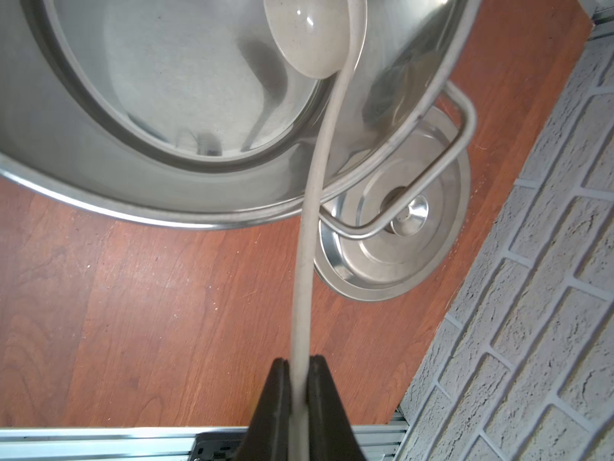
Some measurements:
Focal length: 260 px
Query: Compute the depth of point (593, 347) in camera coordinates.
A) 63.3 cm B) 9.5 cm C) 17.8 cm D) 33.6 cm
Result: D
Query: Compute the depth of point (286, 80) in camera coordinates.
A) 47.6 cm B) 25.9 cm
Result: B
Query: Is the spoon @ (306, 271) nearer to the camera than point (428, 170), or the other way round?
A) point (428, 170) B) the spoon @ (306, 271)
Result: B
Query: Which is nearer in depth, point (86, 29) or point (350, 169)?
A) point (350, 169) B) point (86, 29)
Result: A
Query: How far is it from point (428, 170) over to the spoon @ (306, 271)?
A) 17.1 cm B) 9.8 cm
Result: B
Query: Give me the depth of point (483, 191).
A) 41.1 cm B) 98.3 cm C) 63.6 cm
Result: A
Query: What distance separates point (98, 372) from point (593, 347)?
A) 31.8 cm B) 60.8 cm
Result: B
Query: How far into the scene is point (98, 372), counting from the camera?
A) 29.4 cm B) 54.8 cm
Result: A
